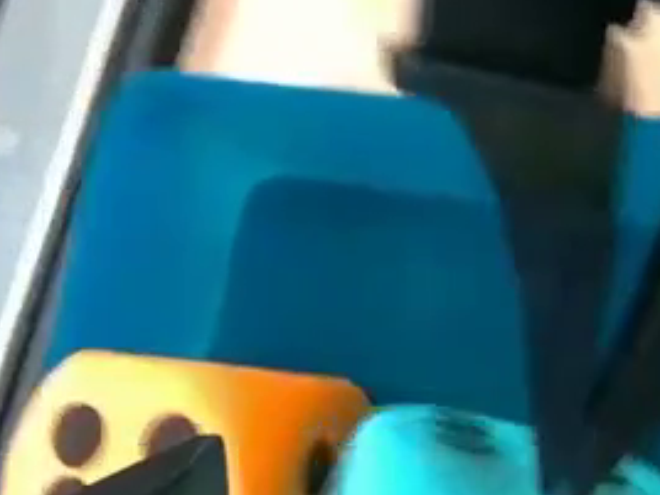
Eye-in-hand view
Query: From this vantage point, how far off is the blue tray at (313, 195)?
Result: roughly 11.4 inches
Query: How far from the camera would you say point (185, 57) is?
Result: roughly 12.9 inches
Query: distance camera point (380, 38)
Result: roughly 11.0 inches
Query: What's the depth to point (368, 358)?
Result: roughly 10.6 inches
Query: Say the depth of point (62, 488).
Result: roughly 8.3 inches
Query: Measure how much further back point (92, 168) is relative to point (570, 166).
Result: roughly 6.0 inches
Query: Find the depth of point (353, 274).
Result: roughly 10.9 inches
